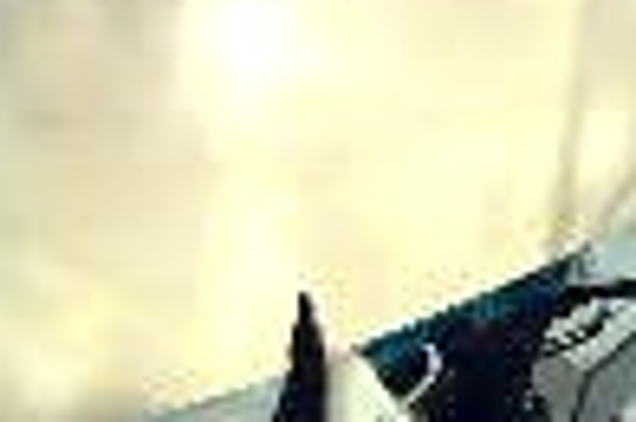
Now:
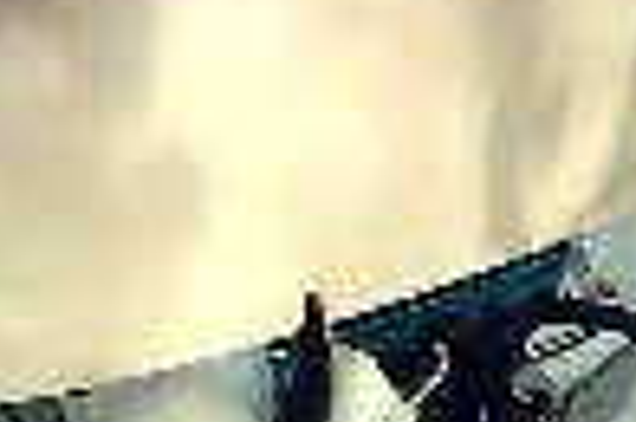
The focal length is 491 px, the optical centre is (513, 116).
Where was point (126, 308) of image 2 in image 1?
[171, 348]
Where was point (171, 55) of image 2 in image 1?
[187, 151]
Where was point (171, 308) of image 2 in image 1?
[209, 344]
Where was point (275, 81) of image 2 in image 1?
[281, 159]
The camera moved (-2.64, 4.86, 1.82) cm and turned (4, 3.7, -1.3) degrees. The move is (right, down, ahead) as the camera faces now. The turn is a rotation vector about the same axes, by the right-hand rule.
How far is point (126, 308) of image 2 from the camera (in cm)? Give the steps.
Match in image 1: (171, 348)
Lens distortion: too large to triangulate
Depth: about 17.5 cm
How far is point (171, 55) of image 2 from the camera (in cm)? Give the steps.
Match in image 1: (187, 151)
Lens distortion: too large to triangulate
Depth: about 16.4 cm
